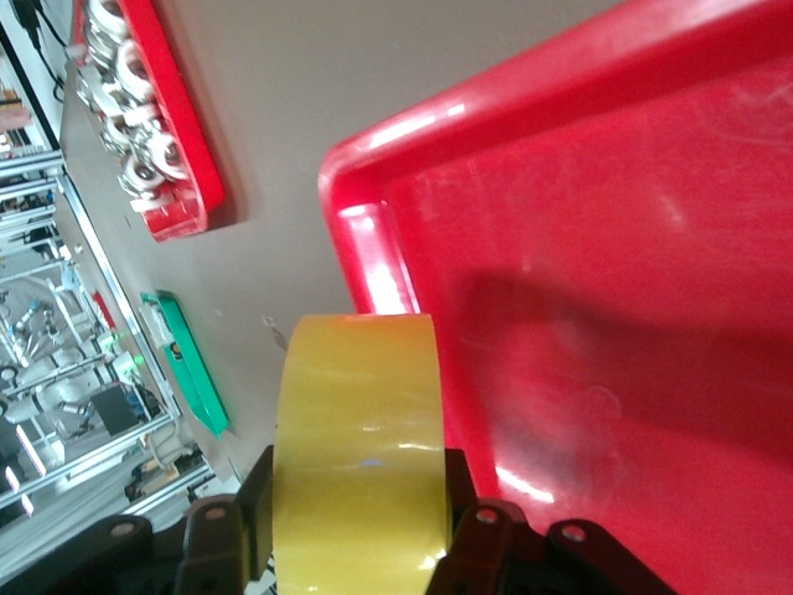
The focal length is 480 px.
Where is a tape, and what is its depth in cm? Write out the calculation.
Pixel: (359, 471)
Edges: (274, 455), (442, 455)
Span in the image = 442 − 274 = 168 px
Real span ≈ 4.6 cm
Depth = focal length × real span / span in the image = 480 × 4.6 / 168 = 13.1 cm
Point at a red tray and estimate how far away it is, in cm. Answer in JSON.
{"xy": [582, 207], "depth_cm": 17.6}
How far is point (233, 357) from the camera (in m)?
0.73
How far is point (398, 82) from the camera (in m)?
0.23
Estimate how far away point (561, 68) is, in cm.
13.6
